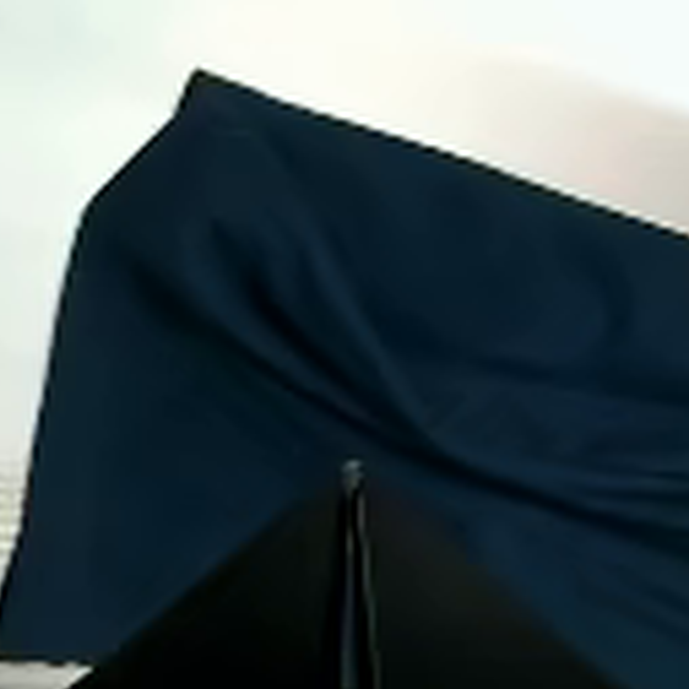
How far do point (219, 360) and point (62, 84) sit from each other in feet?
0.28

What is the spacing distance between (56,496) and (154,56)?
0.12 meters

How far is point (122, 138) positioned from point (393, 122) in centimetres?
7.5

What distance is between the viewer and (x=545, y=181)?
0.38 metres

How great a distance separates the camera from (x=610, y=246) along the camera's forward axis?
14.67 inches

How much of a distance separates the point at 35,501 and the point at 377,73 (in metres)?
0.15

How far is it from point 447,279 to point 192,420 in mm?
81

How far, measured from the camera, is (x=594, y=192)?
0.38 metres

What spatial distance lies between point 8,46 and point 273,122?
7.2 centimetres

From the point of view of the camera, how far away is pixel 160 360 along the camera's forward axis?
1.172 feet

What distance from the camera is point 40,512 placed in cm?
36.3

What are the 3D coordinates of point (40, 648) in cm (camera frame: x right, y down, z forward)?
(-8.6, 8.6, 37.0)

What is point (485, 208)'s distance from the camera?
0.36 meters

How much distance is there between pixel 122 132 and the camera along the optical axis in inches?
13.81

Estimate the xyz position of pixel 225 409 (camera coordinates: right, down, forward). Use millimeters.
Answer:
(-33, 18, 362)

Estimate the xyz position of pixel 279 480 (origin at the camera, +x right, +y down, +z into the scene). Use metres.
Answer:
(-0.018, 0.038, 0.366)

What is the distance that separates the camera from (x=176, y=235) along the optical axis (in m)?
0.34

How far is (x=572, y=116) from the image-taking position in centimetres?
37.2
